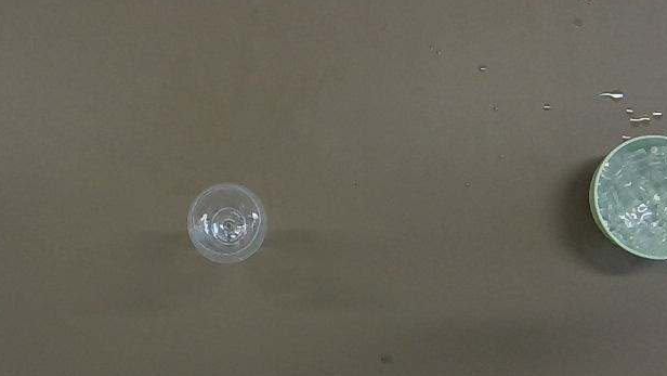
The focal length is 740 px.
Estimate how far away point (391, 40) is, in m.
0.877
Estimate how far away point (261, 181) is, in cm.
85.6
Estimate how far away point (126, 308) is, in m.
0.840
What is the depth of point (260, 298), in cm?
84.0
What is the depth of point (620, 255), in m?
0.840
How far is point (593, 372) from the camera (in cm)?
83.6
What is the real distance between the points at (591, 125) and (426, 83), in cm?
19.6
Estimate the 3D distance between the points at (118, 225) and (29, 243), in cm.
10.4
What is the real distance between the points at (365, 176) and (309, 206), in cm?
7.4
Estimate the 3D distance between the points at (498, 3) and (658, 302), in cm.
38.8
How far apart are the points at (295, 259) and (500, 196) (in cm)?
24.7
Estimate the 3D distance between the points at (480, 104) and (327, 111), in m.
0.178
